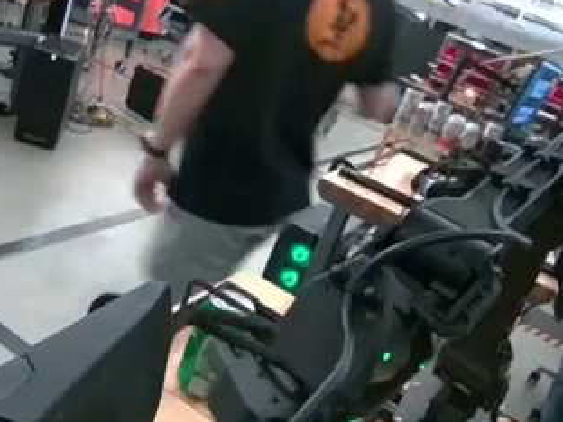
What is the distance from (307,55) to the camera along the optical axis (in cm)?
114.4

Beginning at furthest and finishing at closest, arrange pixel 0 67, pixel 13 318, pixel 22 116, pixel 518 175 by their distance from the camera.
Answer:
1. pixel 0 67
2. pixel 22 116
3. pixel 13 318
4. pixel 518 175

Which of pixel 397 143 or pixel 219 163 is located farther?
pixel 397 143

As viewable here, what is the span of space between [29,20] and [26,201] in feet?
5.543

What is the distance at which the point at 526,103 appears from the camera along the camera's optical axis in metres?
2.891

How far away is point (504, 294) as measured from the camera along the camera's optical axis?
0.651m

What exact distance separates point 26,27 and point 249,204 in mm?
3318

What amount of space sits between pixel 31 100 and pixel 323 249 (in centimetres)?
223.2

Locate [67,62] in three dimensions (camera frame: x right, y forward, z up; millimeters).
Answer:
(-1242, 3386, 866)

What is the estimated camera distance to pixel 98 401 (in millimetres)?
72

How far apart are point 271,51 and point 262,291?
1.492ft

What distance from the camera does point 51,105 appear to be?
3.457 meters

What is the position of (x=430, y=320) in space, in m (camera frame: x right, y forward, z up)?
(0.091, 0.356, -0.066)

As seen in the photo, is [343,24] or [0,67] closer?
[343,24]

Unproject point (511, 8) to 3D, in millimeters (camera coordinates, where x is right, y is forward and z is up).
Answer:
(1890, 4760, 1668)

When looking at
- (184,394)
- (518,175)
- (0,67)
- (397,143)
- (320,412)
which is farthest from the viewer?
(0,67)

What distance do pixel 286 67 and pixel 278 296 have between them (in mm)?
445

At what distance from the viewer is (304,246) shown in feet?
7.654

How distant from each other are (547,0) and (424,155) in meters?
3.225

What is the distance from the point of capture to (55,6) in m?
3.944

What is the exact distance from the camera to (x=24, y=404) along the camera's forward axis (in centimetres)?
6.1

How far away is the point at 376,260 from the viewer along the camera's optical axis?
1.069ft

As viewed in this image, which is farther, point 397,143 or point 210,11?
point 397,143
